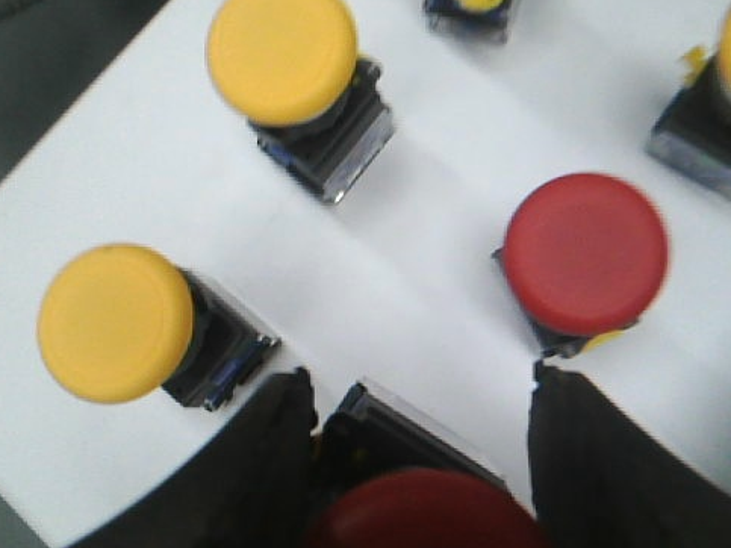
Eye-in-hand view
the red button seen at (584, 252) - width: 4 centimetres
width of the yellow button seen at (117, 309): 4 centimetres
